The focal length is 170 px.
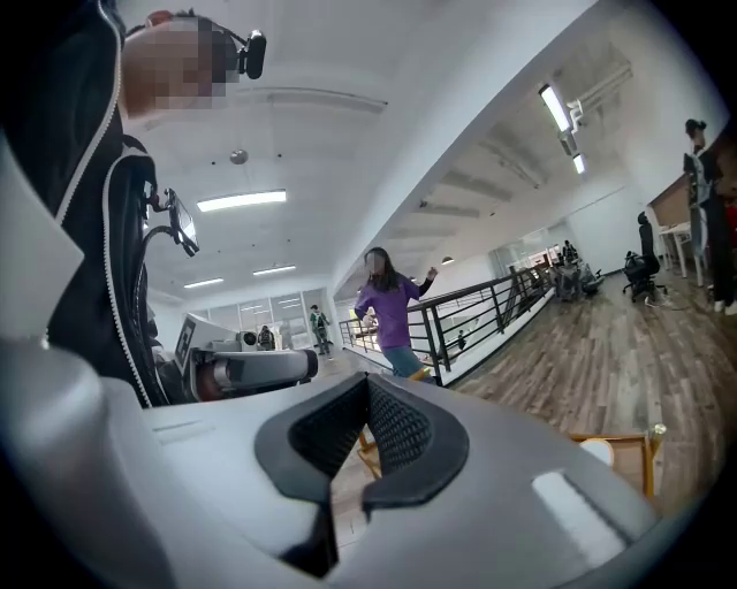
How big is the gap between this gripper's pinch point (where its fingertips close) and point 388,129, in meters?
2.62

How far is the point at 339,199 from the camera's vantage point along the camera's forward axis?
3577mm

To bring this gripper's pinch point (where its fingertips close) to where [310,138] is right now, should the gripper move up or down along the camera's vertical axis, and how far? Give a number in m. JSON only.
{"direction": "up", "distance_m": 2.217}

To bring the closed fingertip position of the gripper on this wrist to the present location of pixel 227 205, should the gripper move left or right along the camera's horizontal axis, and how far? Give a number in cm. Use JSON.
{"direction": "left", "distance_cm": 184.0}

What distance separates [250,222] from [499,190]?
6911 mm

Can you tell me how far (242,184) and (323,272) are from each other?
12.583 feet

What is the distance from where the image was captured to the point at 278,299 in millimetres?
5366

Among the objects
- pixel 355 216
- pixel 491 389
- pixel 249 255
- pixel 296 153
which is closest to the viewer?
pixel 491 389

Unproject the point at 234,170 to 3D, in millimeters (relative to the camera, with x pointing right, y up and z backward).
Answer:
(-2147, 1850, -2040)

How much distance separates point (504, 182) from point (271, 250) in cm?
725.4

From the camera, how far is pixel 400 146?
5.485 ft

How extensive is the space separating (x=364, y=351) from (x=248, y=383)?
4.47m

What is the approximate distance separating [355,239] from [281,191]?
1757 millimetres

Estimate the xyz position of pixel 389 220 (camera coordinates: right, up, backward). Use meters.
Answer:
(0.273, 0.872, -2.187)

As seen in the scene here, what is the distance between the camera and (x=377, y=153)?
2106 millimetres

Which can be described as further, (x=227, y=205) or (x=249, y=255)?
(x=249, y=255)

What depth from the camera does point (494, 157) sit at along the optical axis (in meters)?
2.78

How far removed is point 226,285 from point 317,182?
4.62 m

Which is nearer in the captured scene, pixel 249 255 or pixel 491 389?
pixel 491 389

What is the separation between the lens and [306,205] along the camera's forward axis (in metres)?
3.49

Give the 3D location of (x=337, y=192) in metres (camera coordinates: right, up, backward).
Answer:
(-0.649, 1.969, -3.348)

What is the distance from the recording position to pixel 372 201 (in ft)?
8.29

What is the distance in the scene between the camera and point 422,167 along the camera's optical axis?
1.45 metres

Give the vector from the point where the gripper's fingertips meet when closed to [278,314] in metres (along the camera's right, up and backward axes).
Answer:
(-2.988, -0.874, -5.195)

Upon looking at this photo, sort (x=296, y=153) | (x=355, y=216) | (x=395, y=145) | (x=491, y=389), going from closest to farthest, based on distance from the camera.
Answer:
(x=491, y=389)
(x=395, y=145)
(x=296, y=153)
(x=355, y=216)

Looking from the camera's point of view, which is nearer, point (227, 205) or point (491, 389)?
point (491, 389)

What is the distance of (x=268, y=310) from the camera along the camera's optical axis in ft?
17.15
